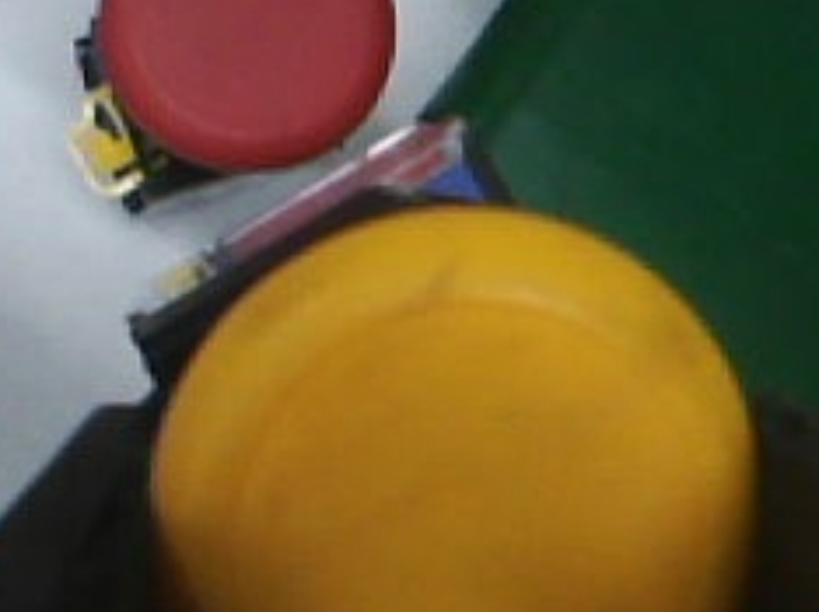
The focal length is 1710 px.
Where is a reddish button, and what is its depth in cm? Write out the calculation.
Pixel: (250, 1)
Edge pixels: (96, 27), (393, 27)
Size in pixels = 393 - 96 = 297 px
Real size ~ 3.8 cm
Distance = focal length * real size / size in pixels = 1710 * 3.8 / 297 = 21.9 cm
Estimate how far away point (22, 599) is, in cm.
9.2
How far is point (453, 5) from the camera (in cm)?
30.2
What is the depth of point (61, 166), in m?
0.287
